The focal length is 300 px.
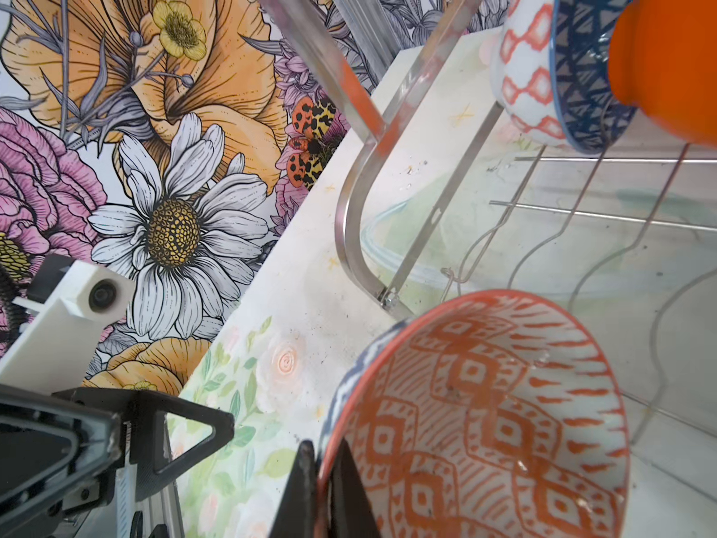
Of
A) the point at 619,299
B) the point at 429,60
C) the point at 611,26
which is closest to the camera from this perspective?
the point at 611,26

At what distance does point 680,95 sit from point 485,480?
17.5 cm

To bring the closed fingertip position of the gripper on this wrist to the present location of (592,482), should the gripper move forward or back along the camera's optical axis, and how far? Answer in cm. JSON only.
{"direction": "forward", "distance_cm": 3.0}

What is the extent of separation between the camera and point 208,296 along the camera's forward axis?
0.515 m

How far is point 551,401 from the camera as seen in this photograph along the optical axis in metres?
0.129

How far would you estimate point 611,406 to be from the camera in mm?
117

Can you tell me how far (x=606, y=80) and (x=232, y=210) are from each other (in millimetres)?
469

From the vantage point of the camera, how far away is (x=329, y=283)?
379mm

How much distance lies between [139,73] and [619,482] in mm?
547

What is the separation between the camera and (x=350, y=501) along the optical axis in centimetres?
6.4

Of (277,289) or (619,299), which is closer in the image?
(619,299)

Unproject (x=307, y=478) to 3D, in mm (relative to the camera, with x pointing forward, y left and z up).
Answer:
(70, 13, -48)

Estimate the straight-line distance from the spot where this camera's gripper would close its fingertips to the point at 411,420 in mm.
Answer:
58

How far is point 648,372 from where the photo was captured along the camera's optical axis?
0.192 meters

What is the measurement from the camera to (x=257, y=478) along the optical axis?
1.016 feet

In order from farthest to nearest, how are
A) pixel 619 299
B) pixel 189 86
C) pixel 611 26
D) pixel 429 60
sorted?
1. pixel 189 86
2. pixel 619 299
3. pixel 429 60
4. pixel 611 26

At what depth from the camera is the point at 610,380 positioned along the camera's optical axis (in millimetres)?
115

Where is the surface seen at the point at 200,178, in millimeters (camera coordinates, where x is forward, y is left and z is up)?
(450, 248, 131)

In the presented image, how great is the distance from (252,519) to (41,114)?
0.494 m

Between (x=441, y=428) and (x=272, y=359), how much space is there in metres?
0.285

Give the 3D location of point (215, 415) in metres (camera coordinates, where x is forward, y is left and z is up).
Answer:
(0.187, 0.096, -0.092)

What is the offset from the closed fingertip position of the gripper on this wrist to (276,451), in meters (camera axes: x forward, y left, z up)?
(0.220, 0.078, -0.131)

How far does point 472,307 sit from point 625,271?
0.587 feet

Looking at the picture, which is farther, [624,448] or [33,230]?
[33,230]

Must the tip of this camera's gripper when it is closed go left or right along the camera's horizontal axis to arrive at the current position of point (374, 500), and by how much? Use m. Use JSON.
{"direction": "right", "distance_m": 0.019}

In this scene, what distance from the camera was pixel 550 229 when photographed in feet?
0.849

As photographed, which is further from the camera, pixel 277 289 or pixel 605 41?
pixel 277 289
